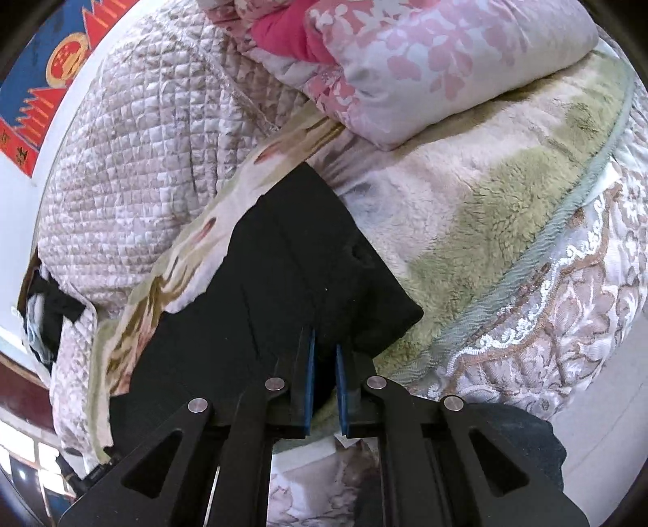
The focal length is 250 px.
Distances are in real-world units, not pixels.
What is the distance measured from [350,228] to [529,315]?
0.126 m

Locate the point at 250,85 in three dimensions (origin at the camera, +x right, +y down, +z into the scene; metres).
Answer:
(-0.139, -0.362, 0.369)

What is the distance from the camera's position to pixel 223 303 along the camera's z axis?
22.4 cm

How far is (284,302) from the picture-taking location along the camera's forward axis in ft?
0.546

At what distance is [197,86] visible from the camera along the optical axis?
1.115ft

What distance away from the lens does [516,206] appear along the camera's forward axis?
4.09 inches

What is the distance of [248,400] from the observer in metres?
0.068

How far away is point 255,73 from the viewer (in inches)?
14.08

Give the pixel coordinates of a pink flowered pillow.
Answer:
[425, 61]

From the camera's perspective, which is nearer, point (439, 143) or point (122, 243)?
point (439, 143)

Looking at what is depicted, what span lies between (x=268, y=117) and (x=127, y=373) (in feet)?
2.038

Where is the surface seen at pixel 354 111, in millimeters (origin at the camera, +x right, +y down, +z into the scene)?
(33, -166, 218)

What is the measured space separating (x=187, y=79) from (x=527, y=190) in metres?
0.550

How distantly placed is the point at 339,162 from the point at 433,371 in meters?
0.212

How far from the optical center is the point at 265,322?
17.5 cm

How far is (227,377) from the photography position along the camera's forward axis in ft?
0.629

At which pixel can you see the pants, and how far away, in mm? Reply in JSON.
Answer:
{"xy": [284, 276], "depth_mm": 172}

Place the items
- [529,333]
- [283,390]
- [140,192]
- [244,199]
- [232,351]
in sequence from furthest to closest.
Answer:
[140,192], [244,199], [232,351], [529,333], [283,390]

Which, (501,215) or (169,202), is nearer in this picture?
(501,215)
